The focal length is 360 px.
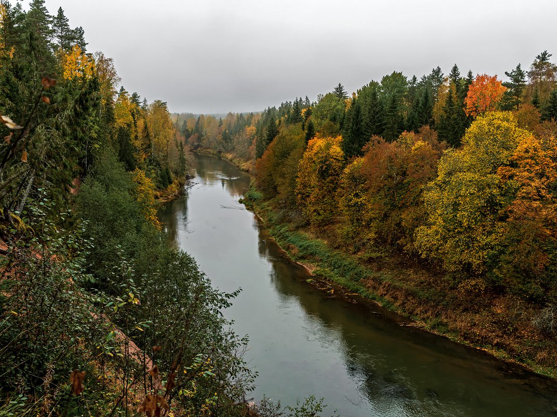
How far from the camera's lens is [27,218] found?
25.6 ft

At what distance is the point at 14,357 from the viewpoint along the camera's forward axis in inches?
248

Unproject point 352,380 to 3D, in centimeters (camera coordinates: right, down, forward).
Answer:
(392, 908, 1861)

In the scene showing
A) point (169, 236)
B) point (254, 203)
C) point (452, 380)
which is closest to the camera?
point (452, 380)

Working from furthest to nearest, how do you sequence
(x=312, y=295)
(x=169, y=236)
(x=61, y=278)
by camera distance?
(x=169, y=236)
(x=312, y=295)
(x=61, y=278)

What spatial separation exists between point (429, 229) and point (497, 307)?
261 inches

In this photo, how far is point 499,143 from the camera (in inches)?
884

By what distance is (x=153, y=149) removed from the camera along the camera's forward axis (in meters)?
57.6

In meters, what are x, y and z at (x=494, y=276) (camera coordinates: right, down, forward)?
(14.04, 4.42, 22.70)

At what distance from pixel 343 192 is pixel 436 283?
47.8 feet

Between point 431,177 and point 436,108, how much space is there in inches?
1404

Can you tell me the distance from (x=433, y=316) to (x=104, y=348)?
2253 cm

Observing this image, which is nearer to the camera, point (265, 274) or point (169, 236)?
point (265, 274)

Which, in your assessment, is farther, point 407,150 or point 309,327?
point 407,150

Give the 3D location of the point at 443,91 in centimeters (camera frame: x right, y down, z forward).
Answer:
(2958, -2093, 6268)

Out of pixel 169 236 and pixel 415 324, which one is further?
pixel 169 236

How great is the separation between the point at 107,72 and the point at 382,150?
30700 millimetres

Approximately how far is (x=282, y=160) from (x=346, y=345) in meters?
38.4

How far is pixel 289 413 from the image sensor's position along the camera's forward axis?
52.3 feet

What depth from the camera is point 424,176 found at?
89.0 ft

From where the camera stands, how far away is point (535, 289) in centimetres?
2061

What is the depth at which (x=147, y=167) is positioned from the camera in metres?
51.2

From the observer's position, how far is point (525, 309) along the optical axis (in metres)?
21.1
